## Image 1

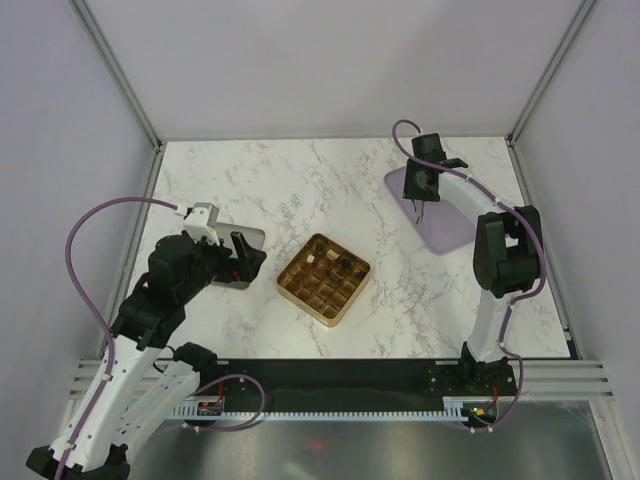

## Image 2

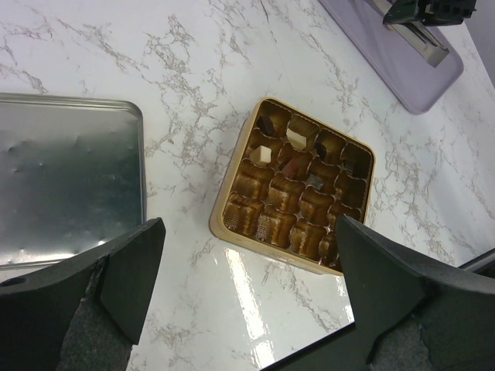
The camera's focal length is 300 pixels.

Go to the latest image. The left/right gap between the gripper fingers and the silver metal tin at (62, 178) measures 20 centimeters to the left.
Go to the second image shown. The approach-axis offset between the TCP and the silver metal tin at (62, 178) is 14 centimeters.
